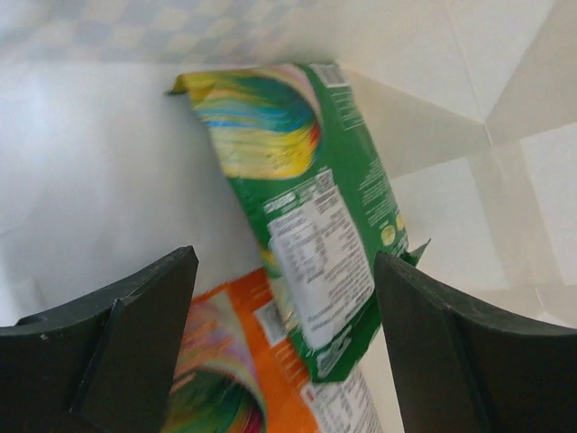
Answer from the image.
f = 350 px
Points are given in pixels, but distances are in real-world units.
How far is point 82,43 from point 178,263?
9.2 centimeters
When you look at this picture and think about how far things are from the camera, which would you say is nearer, point 21,72 or point 119,61?
point 21,72
If you measured from the camera, would point 285,337 or point 178,263 be closer?
point 178,263
i need the depth for point 82,43
13.4 centimeters
